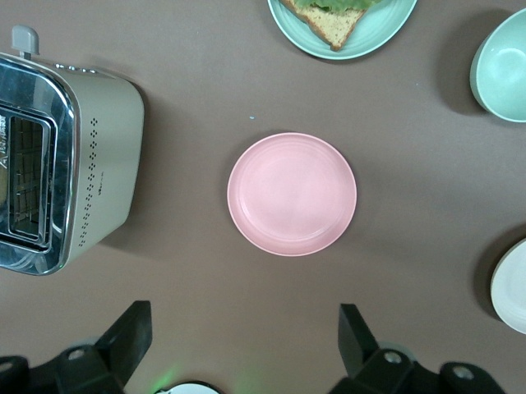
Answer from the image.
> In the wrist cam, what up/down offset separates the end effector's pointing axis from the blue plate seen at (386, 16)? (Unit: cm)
28.3 centimeters up
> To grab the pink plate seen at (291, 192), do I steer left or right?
Right
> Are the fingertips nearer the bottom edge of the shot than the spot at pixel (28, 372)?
No
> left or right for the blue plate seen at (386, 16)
Right
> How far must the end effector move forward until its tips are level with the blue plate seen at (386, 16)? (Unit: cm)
About 28.2 centimeters
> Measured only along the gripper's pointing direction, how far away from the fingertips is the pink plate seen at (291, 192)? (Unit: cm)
About 35.3 centimeters
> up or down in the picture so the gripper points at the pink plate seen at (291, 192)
Up
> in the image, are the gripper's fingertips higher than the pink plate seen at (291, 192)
No
